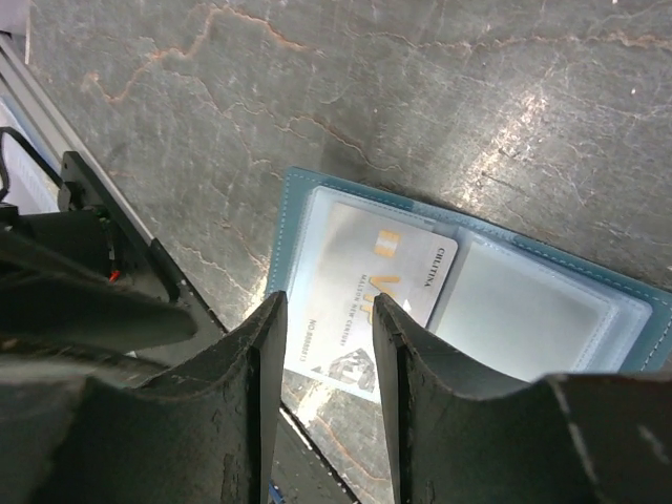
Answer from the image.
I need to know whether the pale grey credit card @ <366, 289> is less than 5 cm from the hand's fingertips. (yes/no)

Yes.

